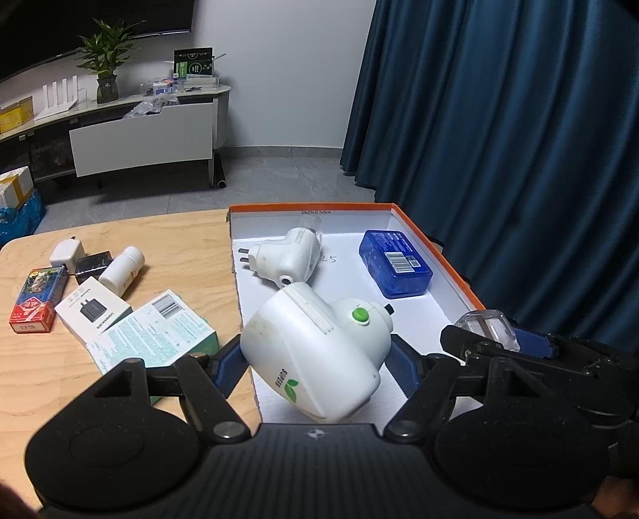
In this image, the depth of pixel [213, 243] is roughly 34.8 centimeters.
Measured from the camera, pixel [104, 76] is 78.3 centimeters away.
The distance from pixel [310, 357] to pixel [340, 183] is 143.3 centimeters.
